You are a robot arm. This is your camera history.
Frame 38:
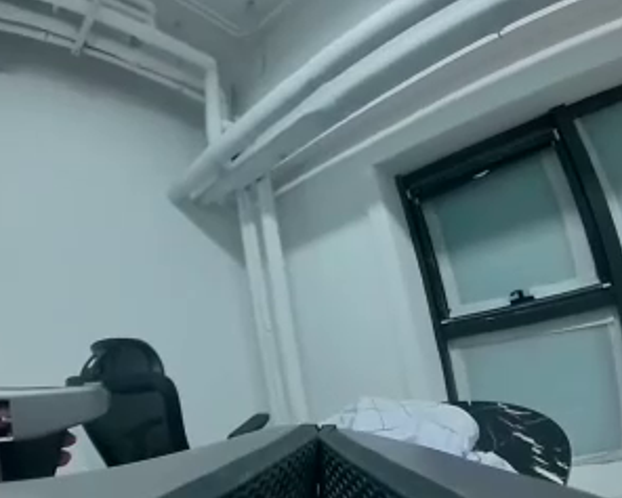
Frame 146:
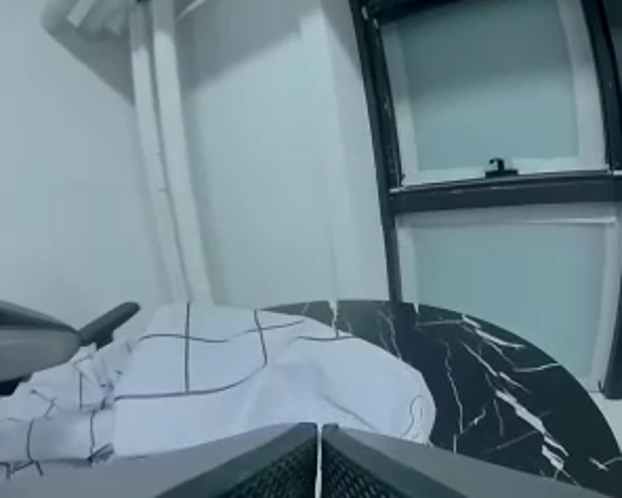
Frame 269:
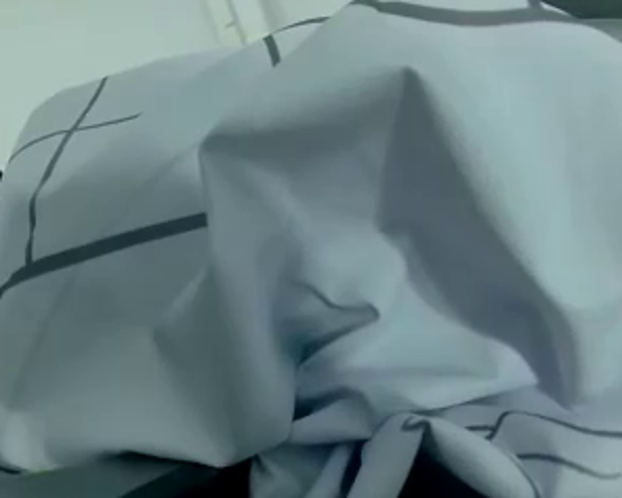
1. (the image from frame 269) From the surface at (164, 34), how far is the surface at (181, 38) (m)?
0.07
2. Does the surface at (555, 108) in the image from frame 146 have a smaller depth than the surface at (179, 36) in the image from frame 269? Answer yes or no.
Yes
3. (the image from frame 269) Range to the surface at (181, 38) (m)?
1.16
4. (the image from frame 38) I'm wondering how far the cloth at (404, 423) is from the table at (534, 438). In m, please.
0.30
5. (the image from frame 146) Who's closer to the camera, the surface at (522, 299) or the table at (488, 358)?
table at (488, 358)
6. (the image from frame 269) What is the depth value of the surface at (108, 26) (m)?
0.98
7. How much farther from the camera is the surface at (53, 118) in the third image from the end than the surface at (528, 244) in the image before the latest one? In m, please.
0.37
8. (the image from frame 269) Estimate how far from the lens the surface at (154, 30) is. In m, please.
1.09
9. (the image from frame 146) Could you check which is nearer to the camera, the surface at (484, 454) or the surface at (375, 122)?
surface at (484, 454)
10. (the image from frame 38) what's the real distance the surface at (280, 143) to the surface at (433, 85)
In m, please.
0.78
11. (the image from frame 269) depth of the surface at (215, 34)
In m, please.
1.23
